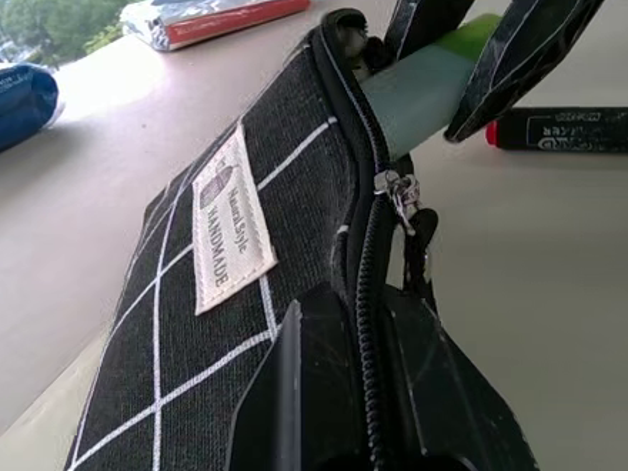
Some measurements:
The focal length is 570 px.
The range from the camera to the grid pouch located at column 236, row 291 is 13.2 centimeters.
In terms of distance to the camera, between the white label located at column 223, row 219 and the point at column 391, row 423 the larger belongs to the white label located at column 223, row 219.
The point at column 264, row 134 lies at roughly 16.1 centimeters from the camera.
